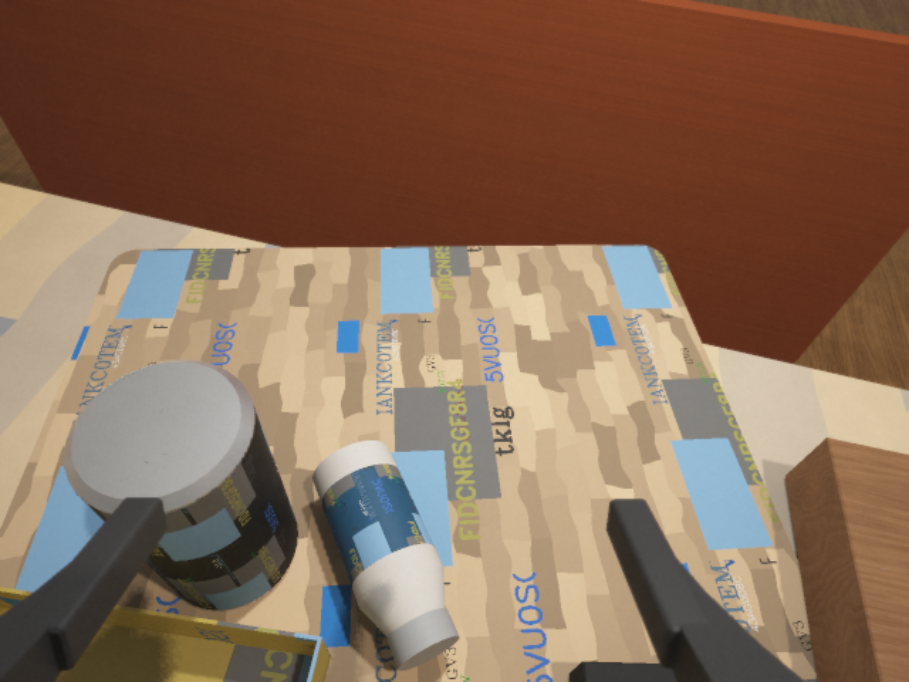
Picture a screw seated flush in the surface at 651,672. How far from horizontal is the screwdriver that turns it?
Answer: Roughly 89 degrees
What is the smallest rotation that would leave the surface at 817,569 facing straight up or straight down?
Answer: Roughly 90 degrees
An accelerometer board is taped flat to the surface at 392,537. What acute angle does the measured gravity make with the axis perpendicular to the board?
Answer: Roughly 6 degrees
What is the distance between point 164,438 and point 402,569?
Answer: Roughly 11.8 centimetres
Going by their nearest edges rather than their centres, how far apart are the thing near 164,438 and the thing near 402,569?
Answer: Roughly 1.4 centimetres
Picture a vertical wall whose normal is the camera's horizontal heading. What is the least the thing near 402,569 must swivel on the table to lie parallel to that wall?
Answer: Roughly 64 degrees
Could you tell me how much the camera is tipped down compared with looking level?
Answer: Roughly 51 degrees
